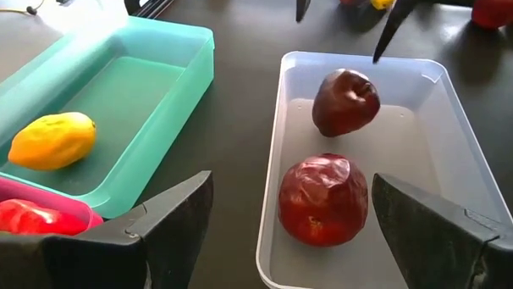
which way to nudge the arm for the pink basket near column 8, row 190, left or right
Left.
which way to nudge the arm for the lemon near column 54, row 141, left or right
Left.
which way to nudge the arm for the teal basket near column 124, row 72, left or right
Left.
which way to nudge the arm for the dark red apple near column 323, row 191, left or right
Right.
